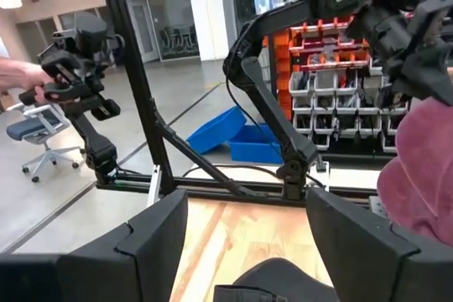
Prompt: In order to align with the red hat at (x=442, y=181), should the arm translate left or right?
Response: Right

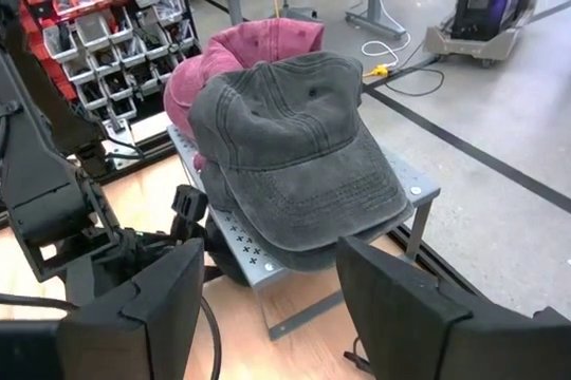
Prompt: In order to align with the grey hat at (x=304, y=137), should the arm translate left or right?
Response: Right

